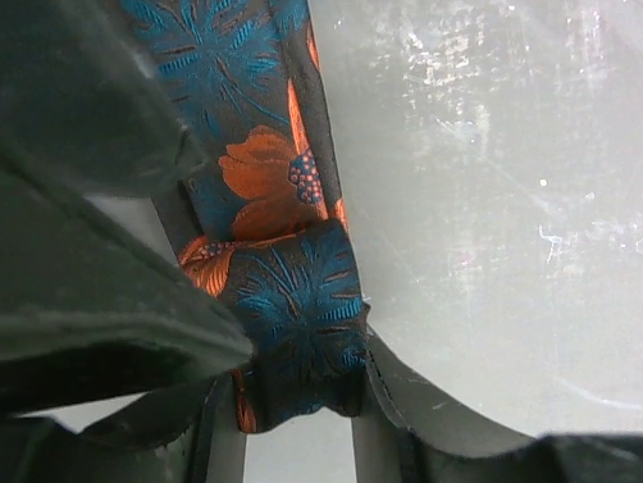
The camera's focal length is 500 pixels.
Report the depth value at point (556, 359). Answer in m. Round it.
0.16
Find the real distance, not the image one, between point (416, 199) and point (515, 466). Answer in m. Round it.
0.10
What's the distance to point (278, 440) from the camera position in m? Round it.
0.17
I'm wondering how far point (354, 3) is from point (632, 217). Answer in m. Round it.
0.09
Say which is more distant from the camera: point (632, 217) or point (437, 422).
point (632, 217)
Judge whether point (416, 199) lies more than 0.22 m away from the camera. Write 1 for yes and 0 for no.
0
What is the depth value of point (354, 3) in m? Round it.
0.12
